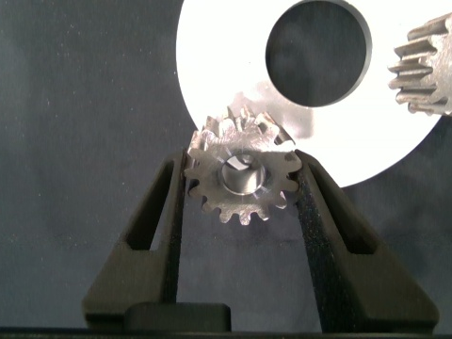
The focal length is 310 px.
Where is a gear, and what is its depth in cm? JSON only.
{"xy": [245, 160], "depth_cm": 11.1}
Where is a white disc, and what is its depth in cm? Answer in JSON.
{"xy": [360, 132], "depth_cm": 15.6}
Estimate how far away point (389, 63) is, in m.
0.15
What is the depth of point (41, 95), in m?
0.17
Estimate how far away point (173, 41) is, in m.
0.16
